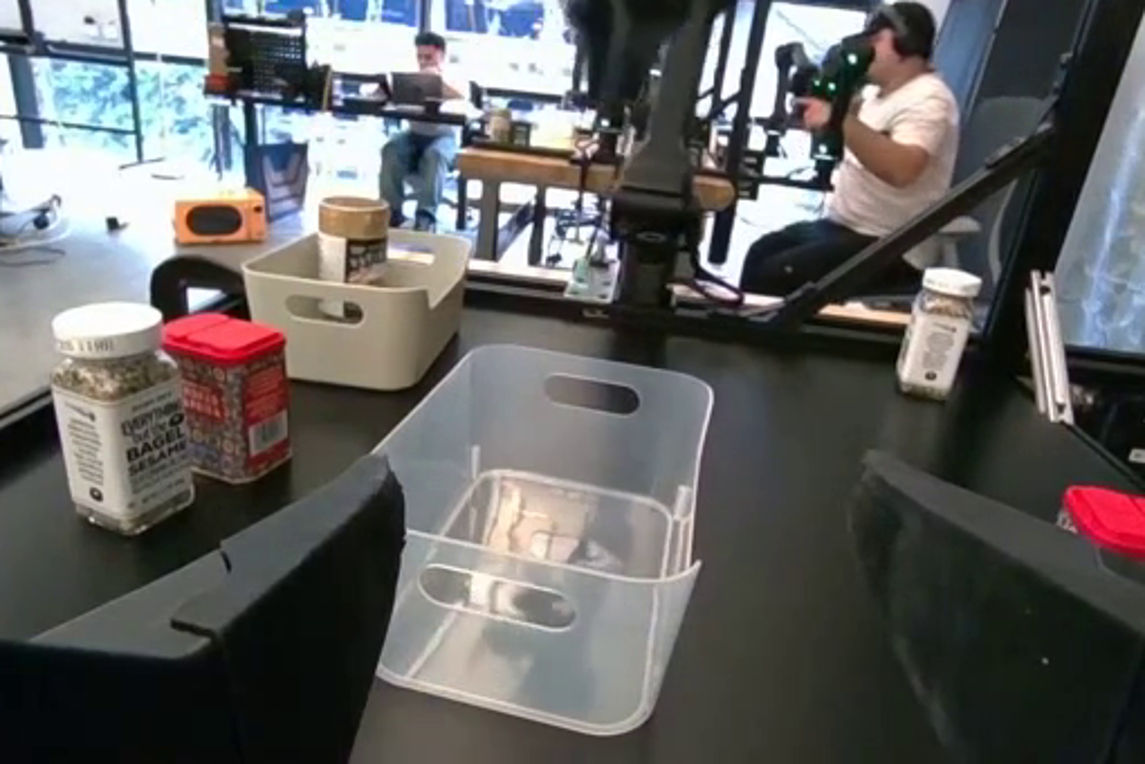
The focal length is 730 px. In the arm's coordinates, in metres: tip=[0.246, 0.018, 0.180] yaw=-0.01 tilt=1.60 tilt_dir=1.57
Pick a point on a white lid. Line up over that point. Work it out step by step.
White lid: pixel (99, 329)
Where the gripper would land: below the image
Error right in the image ≈ -0.227 m
Error up in the image ≈ 0.237 m
Image right, in the arm's axes = (cos(yaw), sin(yaw)) = (cos(-0.01), sin(-0.01)) = (1.000, -0.010)
Image up, in the arm's axes = (-sin(yaw), cos(yaw)) = (0.010, 1.000)
Move = error right × image right + error up × image up = -0.227 × (1.000, -0.010) + 0.237 × (0.010, 1.000) = (-0.225, 0.239) m
Target = tip + move = (0.246, 0.018) + (-0.225, 0.239) = (0.021, 0.257) m
Length of the move = √((-0.225)² + 0.239²) = 0.328 m
Already lined up (within 0.02 m)? 0.328 ≥ 0.02, so no
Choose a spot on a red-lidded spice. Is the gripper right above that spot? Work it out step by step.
Red-lidded spice: pixel (225, 349)
Where the gripper would land: below the image
Error right in the image ≈ -0.192 m
Error up in the image ≈ 0.290 m
Image right, in the arm's axes = (cos(yaw), sin(yaw)) = (cos(-0.01), sin(-0.01)) = (1.000, -0.010)
Image up, in the arm's axes = (-sin(yaw), cos(yaw)) = (0.010, 1.000)
Move = error right × image right + error up × image up = -0.192 × (1.000, -0.010) + 0.290 × (0.010, 1.000) = (-0.189, 0.292) m
Target = tip + move = (0.246, 0.018) + (-0.189, 0.292) = (0.057, 0.310) m
Length of the move = √((-0.189)² + 0.292²) = 0.348 m
Lined up (within 0.02 m)? 0.348 ≥ 0.02, so no
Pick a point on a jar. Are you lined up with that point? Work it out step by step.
Jar: pixel (115, 374)
Where the gripper would land: below the image
Error right in the image ≈ -0.220 m
Error up in the image ≈ 0.234 m
Image right, in the arm's axes = (cos(yaw), sin(yaw)) = (cos(-0.01), sin(-0.01)) = (1.000, -0.010)
Image up, in the arm's axes = (-sin(yaw), cos(yaw)) = (0.010, 1.000)
Move = error right × image right + error up × image up = -0.220 × (1.000, -0.010) + 0.234 × (0.010, 1.000) = (-0.218, 0.236) m
Target = tip + move = (0.246, 0.018) + (-0.218, 0.236) = (0.028, 0.254) m
Length of the move = √((-0.218)² + 0.236²) = 0.321 m
Lined up (within 0.02 m)? 0.321 ≥ 0.02, so no
